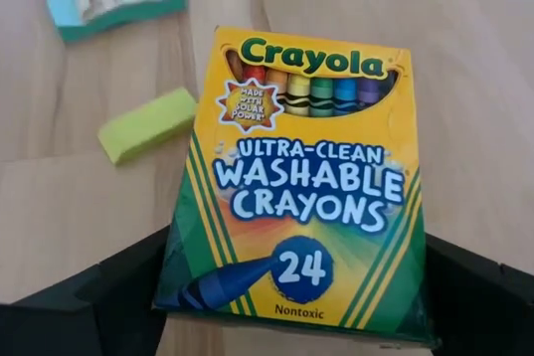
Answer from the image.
The Euclidean distance from the gripper fingertips to the yellow-green crayon box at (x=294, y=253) is 27 mm.
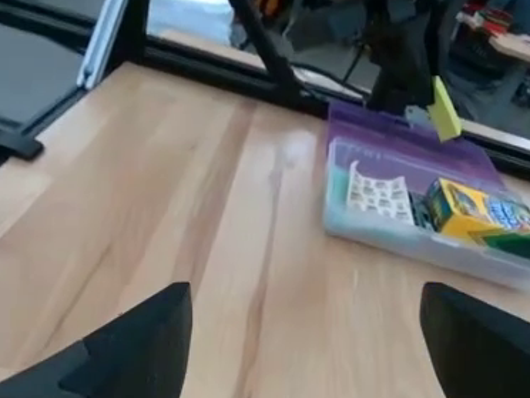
The Euclidean distance from the gripper fingertips to the yellow-green crayon box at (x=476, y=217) is 349 mm.
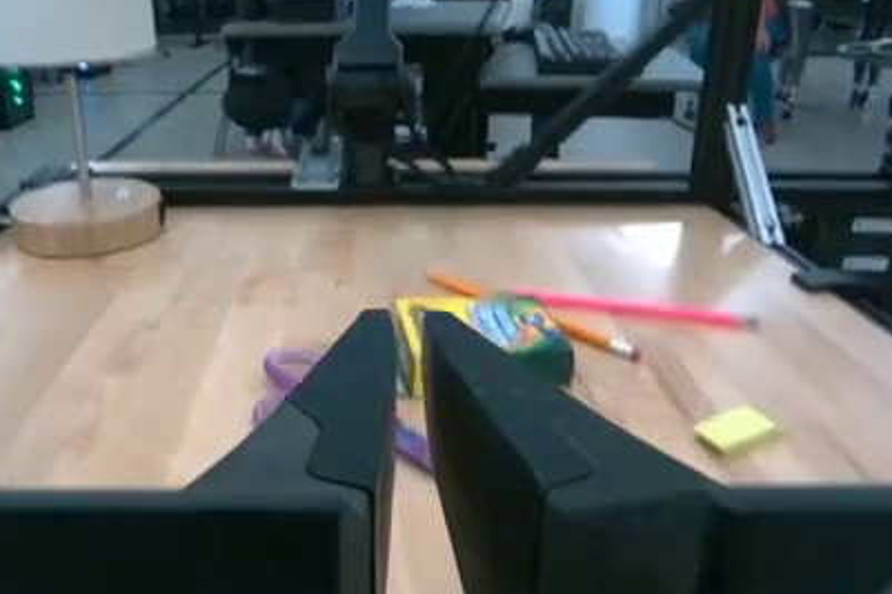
The Euclidean distance from the gripper fingertips to the eraser at (x=741, y=428) is 358 mm.
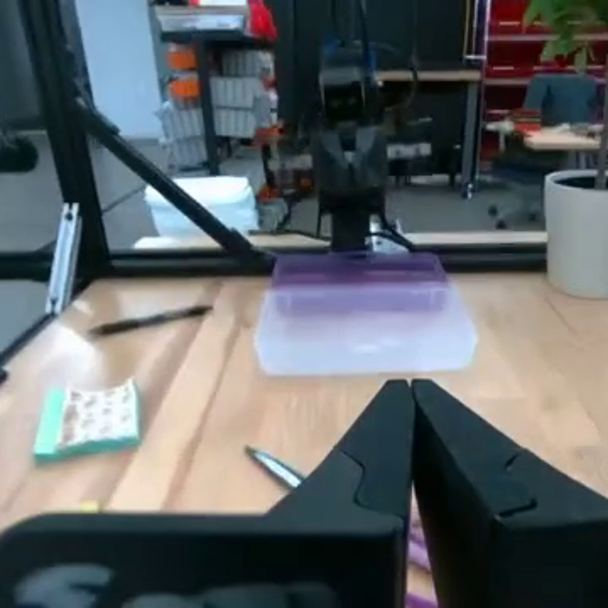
The Euclidean distance from the gripper fingertips to the purple-handled scissors is 316 mm.
